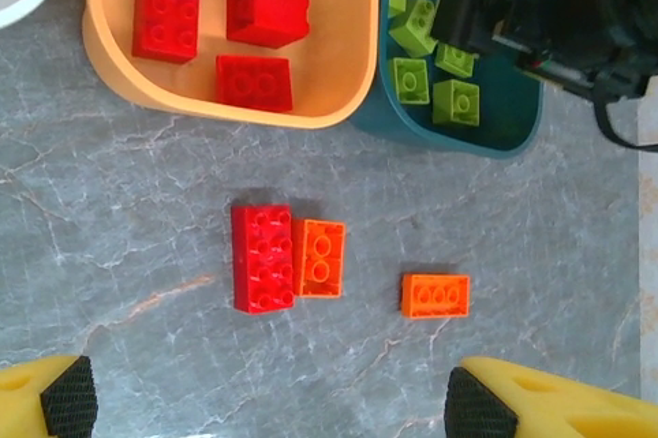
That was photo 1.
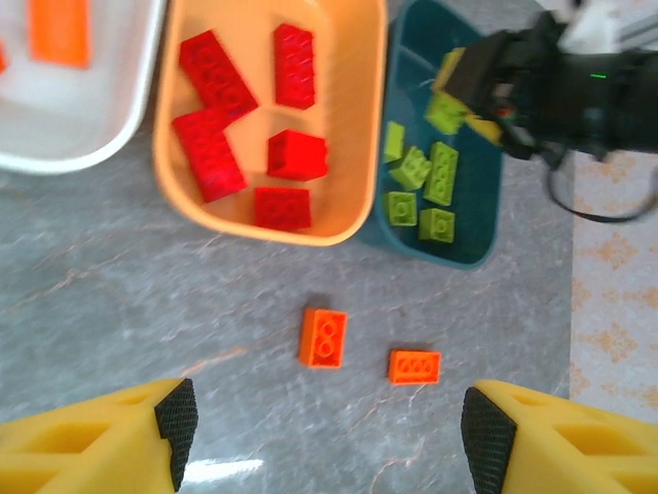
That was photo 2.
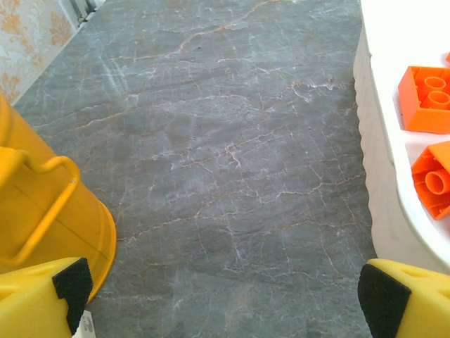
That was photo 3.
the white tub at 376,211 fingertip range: 0.09 metres
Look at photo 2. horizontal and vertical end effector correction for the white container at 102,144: Left 0.12 metres and up 0.03 metres
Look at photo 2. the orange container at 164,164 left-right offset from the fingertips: Left 0.10 metres
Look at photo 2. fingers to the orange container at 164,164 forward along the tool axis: 0.16 metres
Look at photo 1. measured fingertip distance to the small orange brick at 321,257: 0.25 metres
